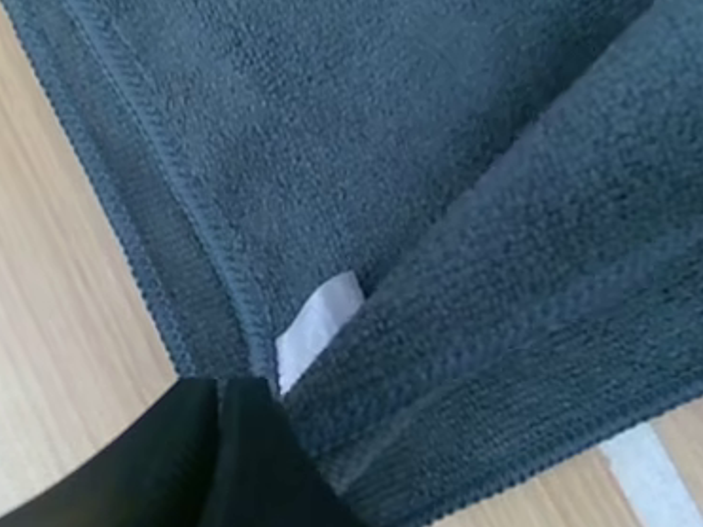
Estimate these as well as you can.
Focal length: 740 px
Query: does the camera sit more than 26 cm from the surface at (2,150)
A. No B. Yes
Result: A
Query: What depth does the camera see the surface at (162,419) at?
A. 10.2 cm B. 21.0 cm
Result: A
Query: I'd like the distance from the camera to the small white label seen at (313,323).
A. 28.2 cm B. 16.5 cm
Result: B
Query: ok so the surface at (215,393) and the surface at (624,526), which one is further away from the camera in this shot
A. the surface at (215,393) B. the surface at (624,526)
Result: B
